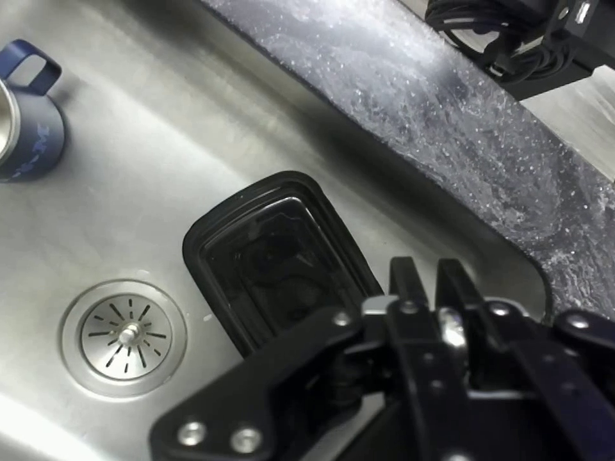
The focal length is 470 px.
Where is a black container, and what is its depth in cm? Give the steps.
Position in the image: (273, 257)
Edges: (210, 305), (344, 226)
Size in pixels = sqrt((344 - 210)**2 + (305 - 226)**2) = 156 px
Physical size ~ 15.4 cm
Distance = focal length * physical size / size in pixels = 470 * 15.4 / 156 = 46.4 cm
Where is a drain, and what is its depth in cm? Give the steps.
Position in the image: (122, 328)
Edges: (123, 280), (123, 396)
Size in pixels = 396 - 280 = 116 px
Physical size ~ 11.8 cm
Distance = focal length * physical size / size in pixels = 470 * 11.8 / 116 = 47.8 cm
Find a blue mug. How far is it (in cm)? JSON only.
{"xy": [11, 141], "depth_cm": 34.5}
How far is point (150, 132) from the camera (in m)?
0.456
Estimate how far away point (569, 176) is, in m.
0.367
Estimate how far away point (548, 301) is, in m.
0.380
